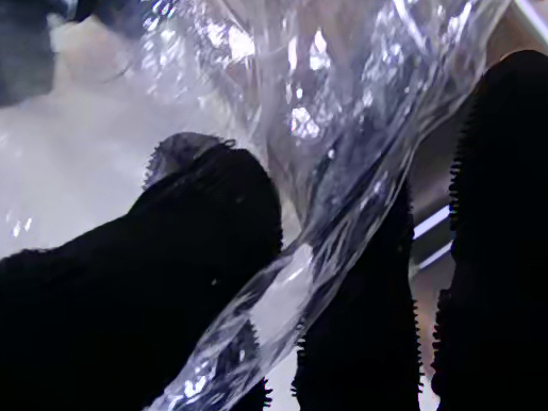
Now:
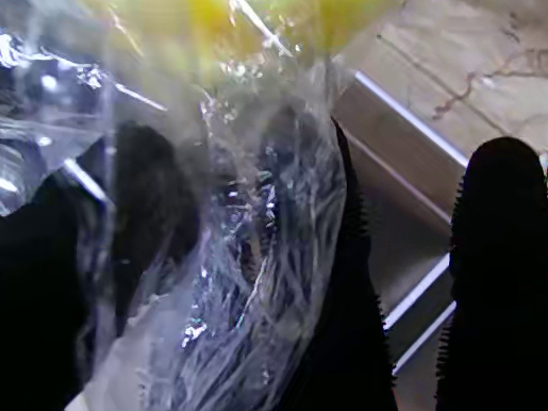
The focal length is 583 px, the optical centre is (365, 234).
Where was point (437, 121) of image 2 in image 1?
[539, 3]
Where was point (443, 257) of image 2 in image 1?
hidden
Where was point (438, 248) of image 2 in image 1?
hidden
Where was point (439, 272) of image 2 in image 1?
hidden
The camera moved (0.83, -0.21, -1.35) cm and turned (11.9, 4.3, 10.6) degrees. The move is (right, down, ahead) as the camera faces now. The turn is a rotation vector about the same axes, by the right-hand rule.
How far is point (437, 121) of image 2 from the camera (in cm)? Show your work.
Same point in image 1: (539, 3)
Lens distortion: small
With the camera's turn undone = (539, 3) rotated by (-11.9, -4.3, -10.6) degrees = (452, 115)
Parallax in x = 452 - 437 = 15 px
Pixels from centre = 452 - 365 = 87 px
Depth = (focal length · move right - pixels from centre · move ahead) / parallax = (583 · 0.83 - 87 · (-1.35)) / 15 = (483.89 - (-117.45)) / 15 = 601.34 / 15 = 40.1 cm
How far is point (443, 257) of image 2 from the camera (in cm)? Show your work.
Same point in image 1: hidden, so can't triangulate
Depth ≈ 56.9 cm
